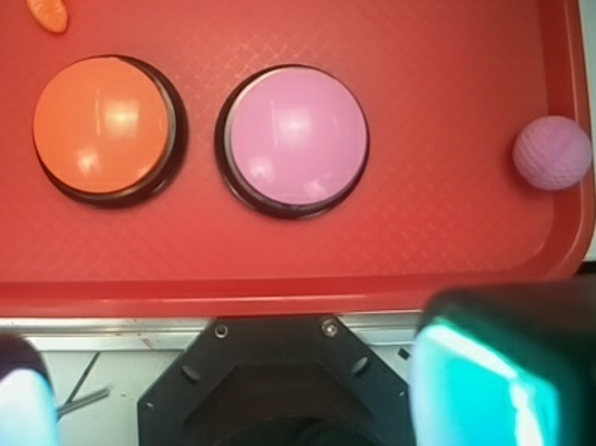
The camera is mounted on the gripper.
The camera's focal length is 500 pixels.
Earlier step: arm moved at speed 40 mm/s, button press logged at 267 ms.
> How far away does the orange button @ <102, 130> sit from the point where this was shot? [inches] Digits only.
9.7
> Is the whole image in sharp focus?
No, the gripper fingers close to the camera are blurry.
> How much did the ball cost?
Can't tell from the photo.
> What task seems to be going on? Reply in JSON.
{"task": "possibly pressing a button or picking up an item on the tray", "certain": false}
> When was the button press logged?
At 267 ms.
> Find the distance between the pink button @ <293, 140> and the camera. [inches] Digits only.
10.3
